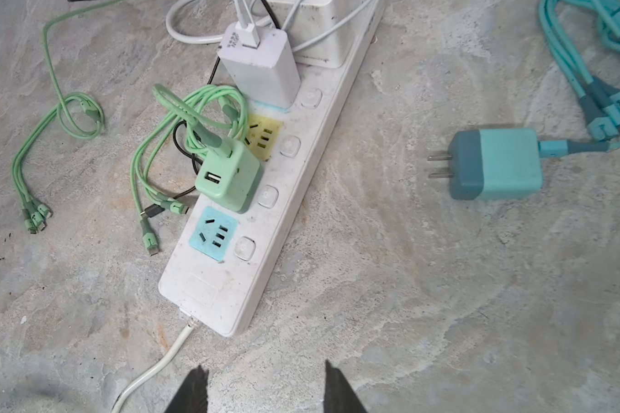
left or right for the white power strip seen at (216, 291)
left
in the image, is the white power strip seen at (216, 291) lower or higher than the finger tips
higher
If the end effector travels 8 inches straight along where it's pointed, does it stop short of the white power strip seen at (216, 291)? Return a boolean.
false
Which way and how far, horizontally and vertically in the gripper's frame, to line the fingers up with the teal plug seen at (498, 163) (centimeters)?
right 15.4 centimeters, then up 2.4 centimeters
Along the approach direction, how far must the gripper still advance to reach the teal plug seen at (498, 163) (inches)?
approx. 5.0 inches
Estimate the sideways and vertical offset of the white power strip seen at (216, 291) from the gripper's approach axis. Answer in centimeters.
left 3.4 centimeters, then down 7.0 centimeters
